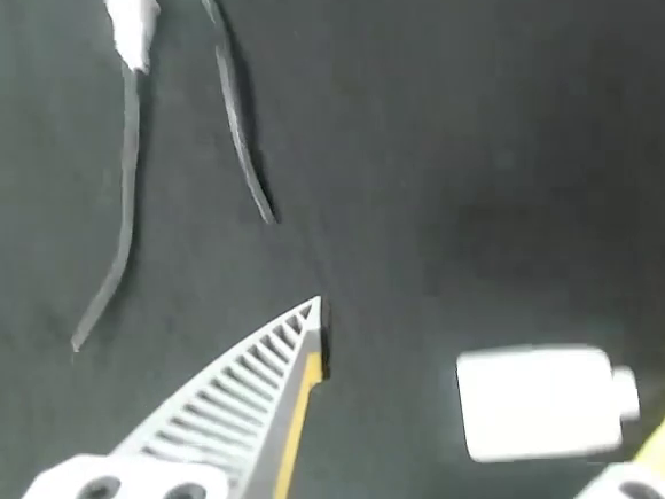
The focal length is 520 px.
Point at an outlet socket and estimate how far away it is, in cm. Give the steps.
Pixel: (538, 399)
Opposite edges: (461, 407), (638, 395)
Size in the image = √((638 - 461)² + (407 - 395)²) = 177 px
Physical size ≈ 6.2 cm
Depth = focal length · physical size / size in the image = 520 · 6.2 / 177 = 18.2 cm
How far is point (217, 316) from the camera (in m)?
0.20
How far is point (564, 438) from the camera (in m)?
0.19
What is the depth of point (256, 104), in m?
0.21
